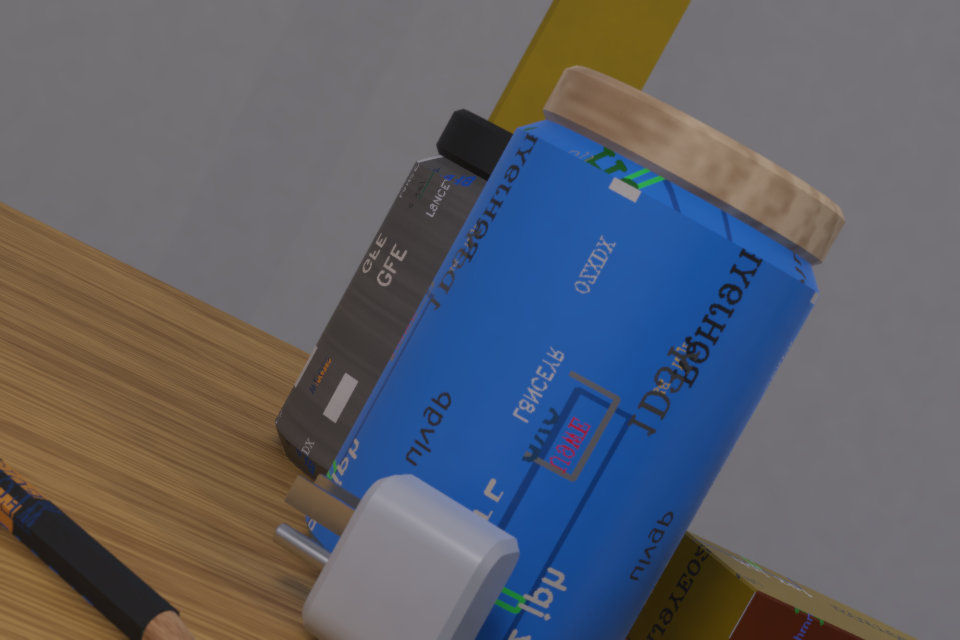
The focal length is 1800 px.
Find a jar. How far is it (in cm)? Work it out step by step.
Position in the image: (595, 348)
Edge pixels: (428, 290), (726, 459)
Apparent size = √((726 - 428)² + (459 - 290)²) = 343 px
Actual size ≈ 8.1 cm
Depth = focal length · actual size / apparent size = 1800 · 8.1 / 343 = 42.5 cm
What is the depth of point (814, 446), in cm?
504.8
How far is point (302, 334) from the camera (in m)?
4.228
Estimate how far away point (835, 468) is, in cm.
510.9
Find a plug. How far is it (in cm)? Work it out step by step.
Position in the image: (397, 561)
Edge pixels: (295, 557), (518, 557)
Apparent size = 518 - 295 = 223 px
Actual size ≈ 4.7 cm
Depth = focal length · actual size / apparent size = 1800 · 4.7 / 223 = 37.9 cm
